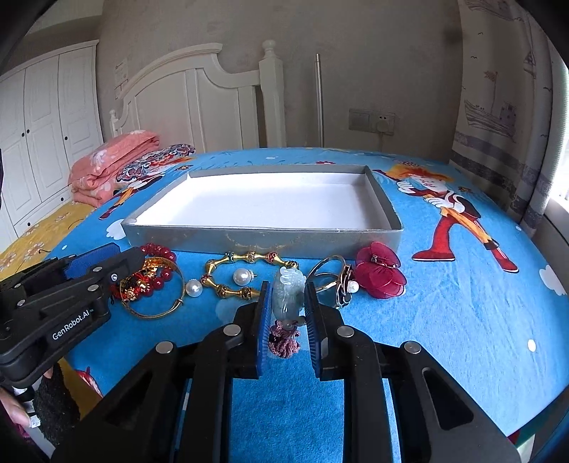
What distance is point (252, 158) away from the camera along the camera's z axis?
1.597 ft

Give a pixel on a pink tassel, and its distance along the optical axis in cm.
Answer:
[283,339], 10.5 cm

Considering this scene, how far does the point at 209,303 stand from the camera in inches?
6.17

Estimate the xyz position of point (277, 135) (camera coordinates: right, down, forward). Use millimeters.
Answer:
(-34, -410, 838)

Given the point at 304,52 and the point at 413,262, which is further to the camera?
the point at 304,52

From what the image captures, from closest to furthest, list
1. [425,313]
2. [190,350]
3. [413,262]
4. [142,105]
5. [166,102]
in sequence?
1. [190,350]
2. [425,313]
3. [413,262]
4. [166,102]
5. [142,105]

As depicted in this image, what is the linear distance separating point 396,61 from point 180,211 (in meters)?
0.860

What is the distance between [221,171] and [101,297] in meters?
0.278

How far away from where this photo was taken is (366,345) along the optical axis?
0.063 meters

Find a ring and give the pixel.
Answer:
(328, 273)

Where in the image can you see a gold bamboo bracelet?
(230, 292)

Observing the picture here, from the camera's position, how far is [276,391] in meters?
0.101

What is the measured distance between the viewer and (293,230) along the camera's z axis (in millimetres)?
175

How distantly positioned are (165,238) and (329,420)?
0.691 feet

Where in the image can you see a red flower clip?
[381, 274]

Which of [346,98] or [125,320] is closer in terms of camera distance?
[125,320]

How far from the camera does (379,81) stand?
2.017ft

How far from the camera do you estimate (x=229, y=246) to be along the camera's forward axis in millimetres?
195

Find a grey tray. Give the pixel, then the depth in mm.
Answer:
(264, 237), 183 mm

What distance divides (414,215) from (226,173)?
28.6cm

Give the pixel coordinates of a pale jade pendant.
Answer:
(287, 292)

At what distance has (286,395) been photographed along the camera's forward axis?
3.88 inches

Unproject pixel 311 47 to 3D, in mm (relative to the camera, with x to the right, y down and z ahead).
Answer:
(99, -740, 626)
